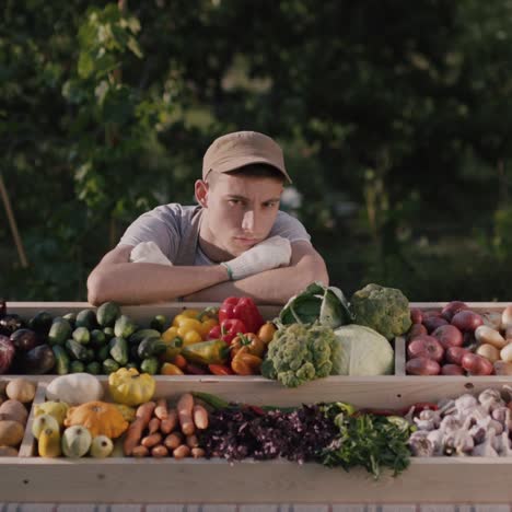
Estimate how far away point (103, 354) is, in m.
4.273
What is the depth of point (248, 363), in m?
4.141
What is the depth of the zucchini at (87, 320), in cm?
446.5
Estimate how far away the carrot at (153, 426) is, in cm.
386.3
